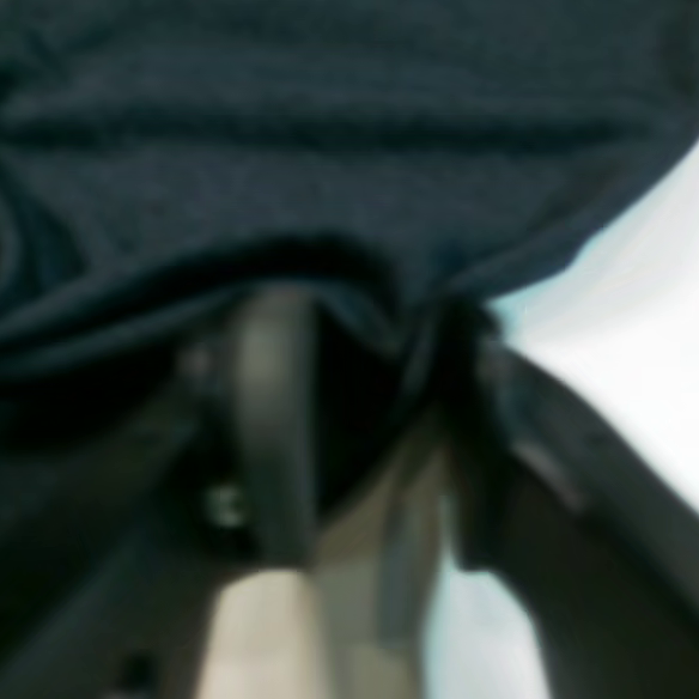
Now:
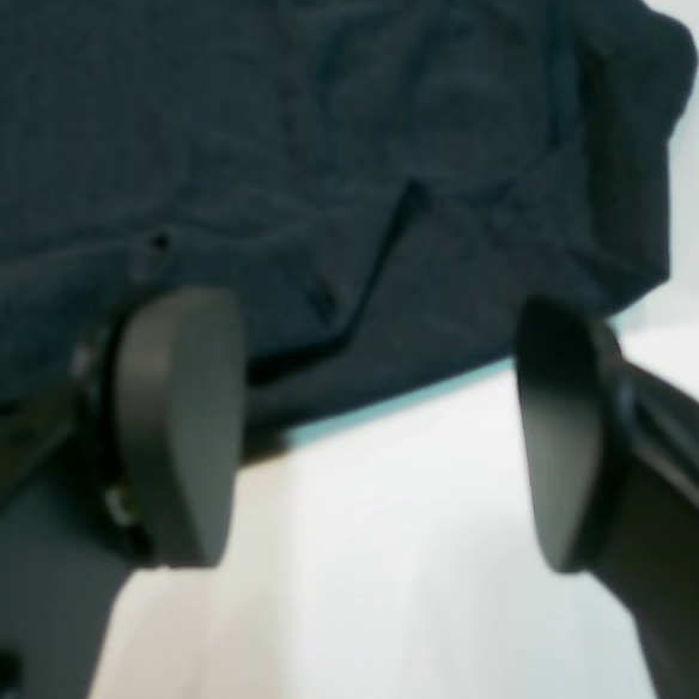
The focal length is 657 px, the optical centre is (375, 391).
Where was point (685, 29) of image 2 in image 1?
out of view
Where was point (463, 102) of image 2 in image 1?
out of view
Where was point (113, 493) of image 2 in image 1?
on the gripper
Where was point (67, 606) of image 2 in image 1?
on the gripper
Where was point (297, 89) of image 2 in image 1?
out of view
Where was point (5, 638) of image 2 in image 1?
on the gripper
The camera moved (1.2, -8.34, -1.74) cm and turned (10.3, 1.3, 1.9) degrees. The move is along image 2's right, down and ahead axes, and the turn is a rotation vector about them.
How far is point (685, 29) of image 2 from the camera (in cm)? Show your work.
In image 1: out of view, so can't triangulate
Depth ≈ 22.0 cm
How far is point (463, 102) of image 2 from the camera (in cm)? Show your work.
In image 1: out of view, so can't triangulate
Depth ≈ 21.1 cm
